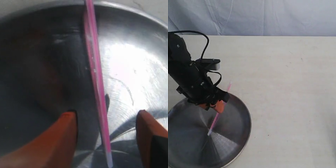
1. How big a vertical shift, in the gripper's frame, aims the gripper at the stick seen at (94,59) in millimeters? No need to be exact. Leave out the unit. Positive means down.
-38
2. can u tell if the shiny plate seen at (155,80) is left or right of gripper
right
3. So is the stick seen at (94,59) left of the fingers, or right of them?
left
